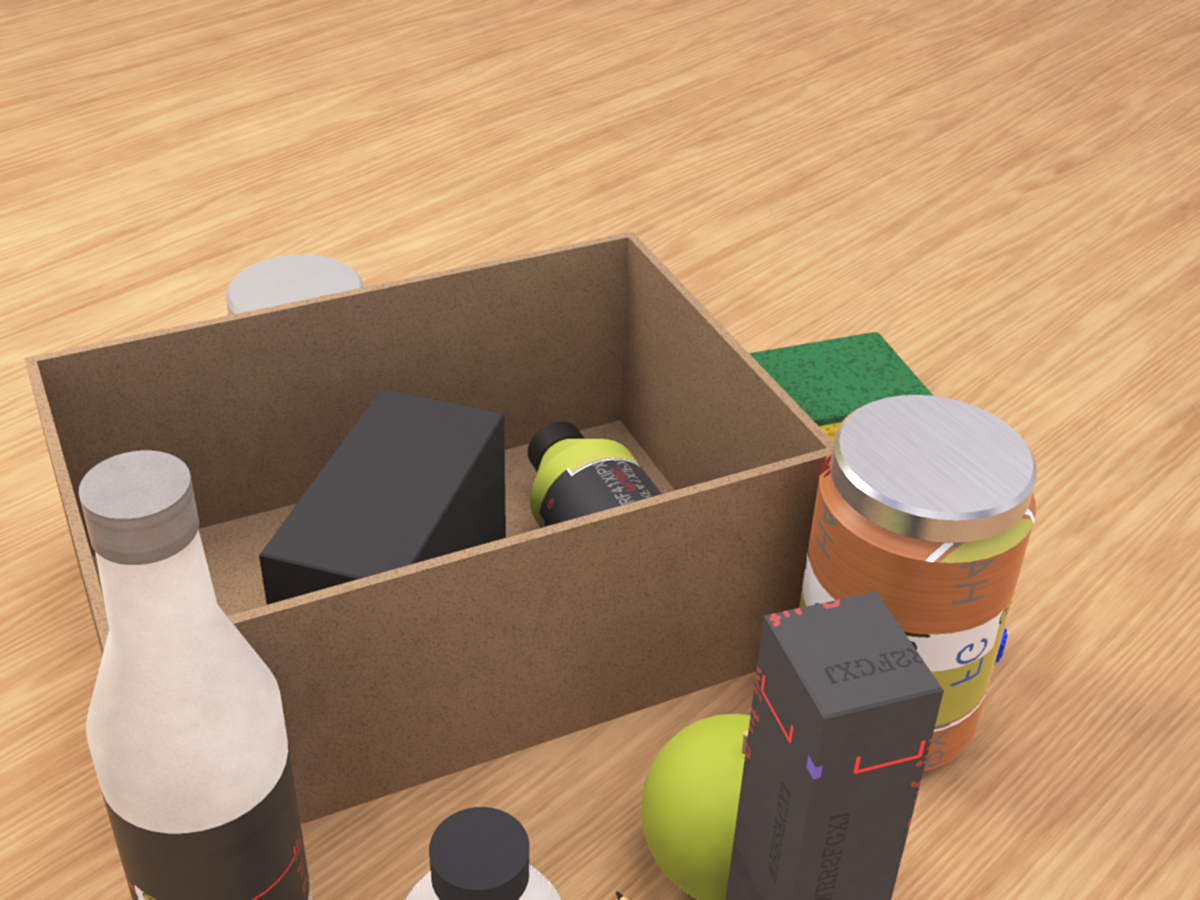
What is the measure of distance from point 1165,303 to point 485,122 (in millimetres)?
512

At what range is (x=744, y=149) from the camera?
1094 mm

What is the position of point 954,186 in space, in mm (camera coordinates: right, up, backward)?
(258, 191, -1056)

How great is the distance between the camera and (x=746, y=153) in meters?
1.089

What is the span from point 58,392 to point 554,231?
41.3cm

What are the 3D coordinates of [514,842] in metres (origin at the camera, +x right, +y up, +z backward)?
(-0.026, -0.118, -0.436)

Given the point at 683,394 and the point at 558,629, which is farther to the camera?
the point at 683,394

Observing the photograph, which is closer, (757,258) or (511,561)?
(511,561)

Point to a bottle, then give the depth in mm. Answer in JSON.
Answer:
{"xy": [183, 705], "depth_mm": 431}

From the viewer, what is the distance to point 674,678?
2.124 ft

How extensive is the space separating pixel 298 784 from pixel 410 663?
7.0 centimetres

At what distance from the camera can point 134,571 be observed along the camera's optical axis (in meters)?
0.405

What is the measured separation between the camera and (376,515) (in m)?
0.614

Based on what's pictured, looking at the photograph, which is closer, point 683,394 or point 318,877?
point 318,877

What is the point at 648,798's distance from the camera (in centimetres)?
55.5

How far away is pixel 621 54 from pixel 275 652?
817 mm

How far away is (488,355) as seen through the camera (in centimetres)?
74.9

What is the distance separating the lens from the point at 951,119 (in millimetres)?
1146
